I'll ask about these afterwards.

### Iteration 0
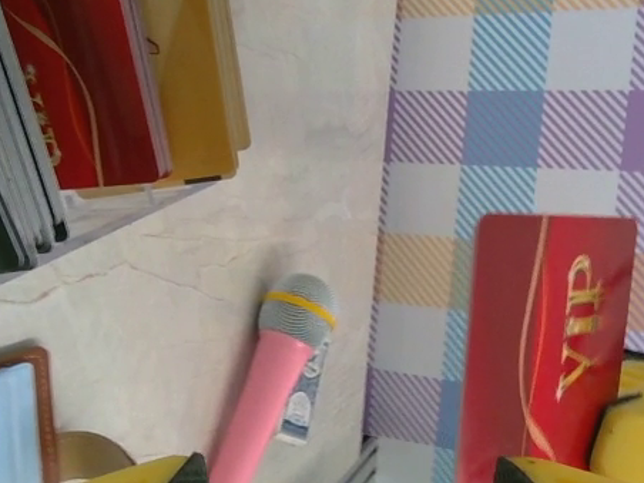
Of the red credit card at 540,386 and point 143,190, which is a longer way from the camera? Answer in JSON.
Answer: {"result": "point 143,190"}
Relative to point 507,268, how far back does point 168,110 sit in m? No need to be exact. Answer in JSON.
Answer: {"result_m": 0.09}

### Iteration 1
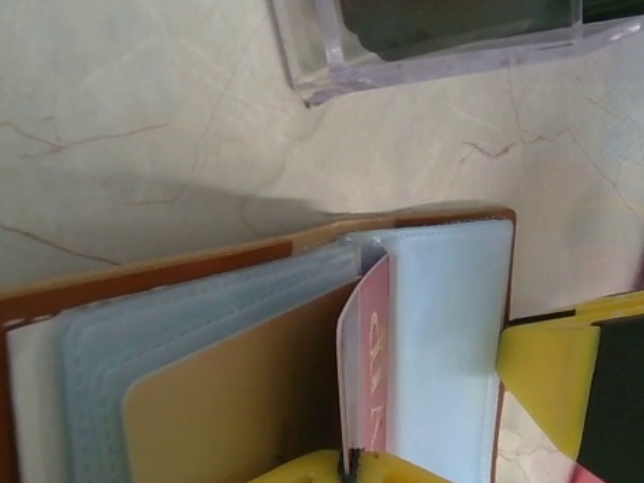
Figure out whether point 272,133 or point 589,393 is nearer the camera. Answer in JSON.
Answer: {"result": "point 272,133"}

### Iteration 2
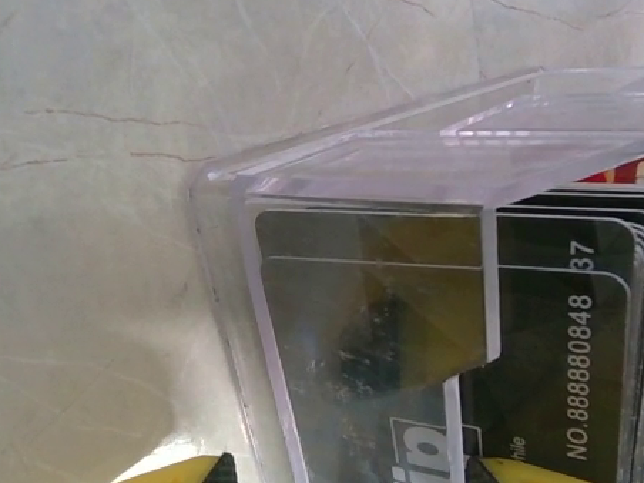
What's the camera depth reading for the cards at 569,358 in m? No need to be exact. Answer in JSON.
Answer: {"result_m": 0.07}
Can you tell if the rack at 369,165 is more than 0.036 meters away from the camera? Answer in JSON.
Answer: {"result": true}
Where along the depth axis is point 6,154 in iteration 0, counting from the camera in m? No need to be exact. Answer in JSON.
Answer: {"result_m": 0.14}
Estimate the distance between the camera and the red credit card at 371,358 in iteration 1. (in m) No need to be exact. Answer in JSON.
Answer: {"result_m": 0.11}

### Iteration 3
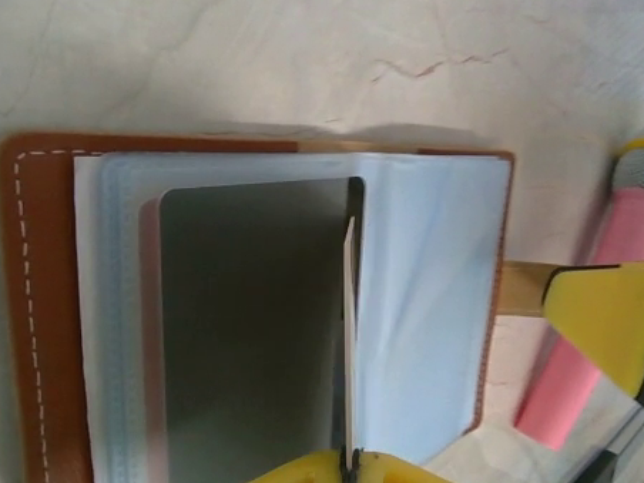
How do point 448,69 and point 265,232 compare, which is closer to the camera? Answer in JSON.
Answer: {"result": "point 265,232"}
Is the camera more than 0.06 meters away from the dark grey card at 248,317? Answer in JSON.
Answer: {"result": true}
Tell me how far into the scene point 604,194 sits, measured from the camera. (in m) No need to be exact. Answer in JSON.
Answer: {"result_m": 0.29}
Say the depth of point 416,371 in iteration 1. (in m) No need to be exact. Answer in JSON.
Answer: {"result_m": 0.14}

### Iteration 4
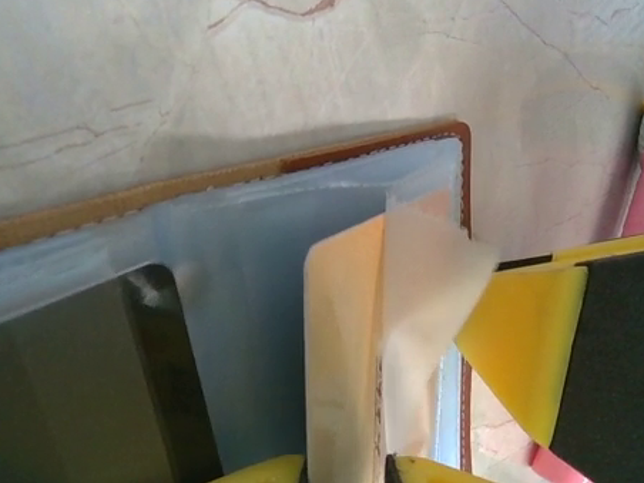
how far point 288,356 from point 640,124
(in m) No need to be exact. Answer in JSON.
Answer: {"result_m": 0.20}
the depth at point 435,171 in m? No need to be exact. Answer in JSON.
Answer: {"result_m": 0.13}
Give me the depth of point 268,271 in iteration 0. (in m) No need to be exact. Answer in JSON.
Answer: {"result_m": 0.40}
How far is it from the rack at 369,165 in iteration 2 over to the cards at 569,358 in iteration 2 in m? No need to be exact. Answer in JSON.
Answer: {"result_m": 0.04}
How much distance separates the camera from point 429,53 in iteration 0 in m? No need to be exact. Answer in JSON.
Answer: {"result_m": 0.69}
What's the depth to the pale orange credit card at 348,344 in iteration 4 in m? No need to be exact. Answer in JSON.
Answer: {"result_m": 0.09}
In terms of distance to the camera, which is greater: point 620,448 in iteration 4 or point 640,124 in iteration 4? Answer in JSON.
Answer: {"result": "point 640,124 in iteration 4"}
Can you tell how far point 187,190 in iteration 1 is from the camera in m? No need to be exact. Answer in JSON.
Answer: {"result_m": 0.09}
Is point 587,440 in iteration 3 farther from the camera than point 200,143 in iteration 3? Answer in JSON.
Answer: {"result": true}
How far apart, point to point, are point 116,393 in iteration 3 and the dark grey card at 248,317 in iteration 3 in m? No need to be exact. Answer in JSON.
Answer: {"result_m": 0.03}
